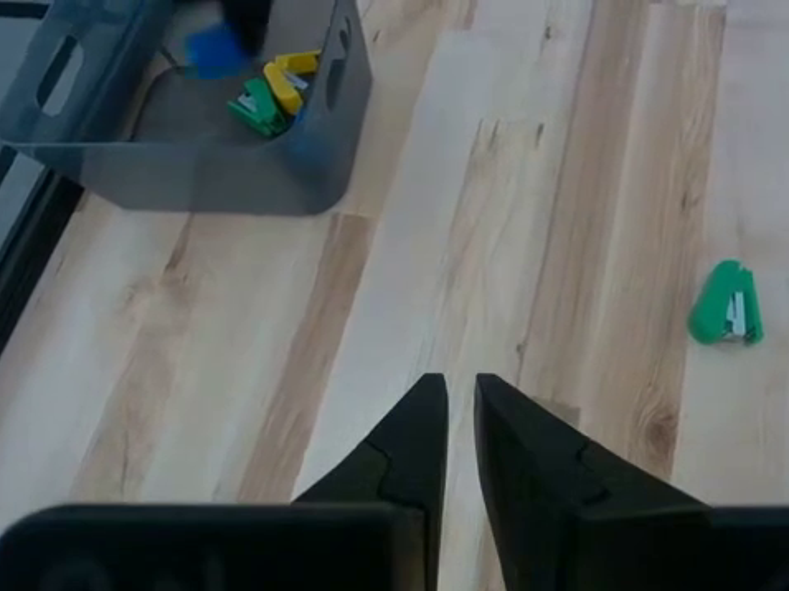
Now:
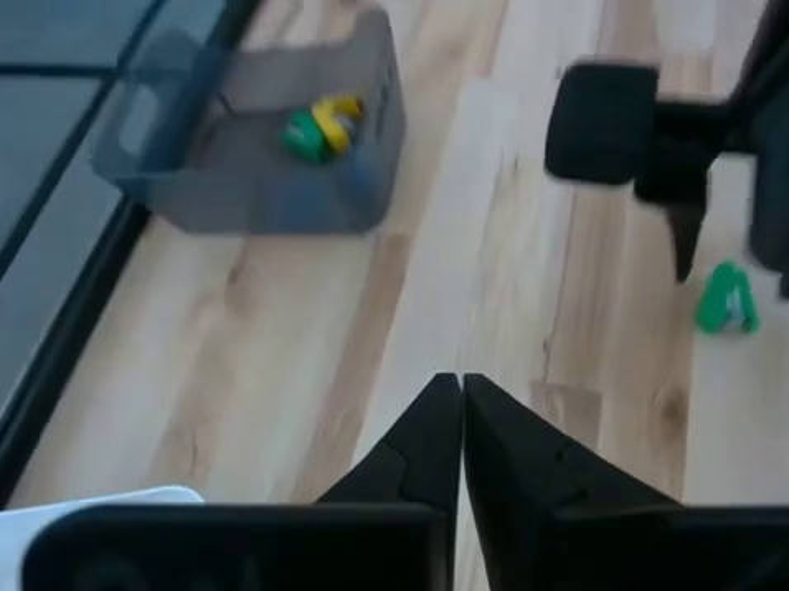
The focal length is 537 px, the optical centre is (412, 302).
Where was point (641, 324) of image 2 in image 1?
[628, 328]
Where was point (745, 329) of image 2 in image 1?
[746, 340]
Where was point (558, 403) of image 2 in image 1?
hidden
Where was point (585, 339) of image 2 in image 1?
[563, 344]
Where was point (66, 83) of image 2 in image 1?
[33, 24]
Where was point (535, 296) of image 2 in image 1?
[510, 292]
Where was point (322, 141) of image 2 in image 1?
[274, 104]
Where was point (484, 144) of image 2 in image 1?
[459, 110]
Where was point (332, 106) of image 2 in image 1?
[286, 63]
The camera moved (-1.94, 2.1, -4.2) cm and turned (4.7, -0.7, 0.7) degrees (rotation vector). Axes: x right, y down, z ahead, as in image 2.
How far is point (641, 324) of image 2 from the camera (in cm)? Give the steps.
Match in image 1: (628, 328)
Lens distortion: small
With the camera's turn undone = (628, 328) rotated by (-4.7, 0.7, -0.7) degrees = (638, 370)
Disparity in y = 370 − 324 = 46 px
Pixels from centre = 370 − 302 = 68 px
Depth = (focal length × move down − pixels from centre × move ahead) ÷ disparity = (537 × 2.1 − 68 × (-4.2)) ÷ 46 = (1127.7 − (-285.6)) ÷ 46 = 1413.3 ÷ 46 = 30.7 cm
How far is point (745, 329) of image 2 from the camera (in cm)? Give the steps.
Match in image 1: (746, 340)
Lens distortion: small
With the camera's turn undone = (746, 340) rotated by (-4.7, 0.7, -0.7) degrees = (759, 381)
Disparity in y = 381 − 329 = 52 px
Pixels from centre = 381 − 302 = 79 px
Depth = (focal length × move down − pixels from centre × move ahead) ÷ disparity = (537 × 2.1 − 79 × (-4.2)) ÷ 52 = (1127.7 − (-331.8)) ÷ 52 = 1459.5 ÷ 52 = 28.1 cm
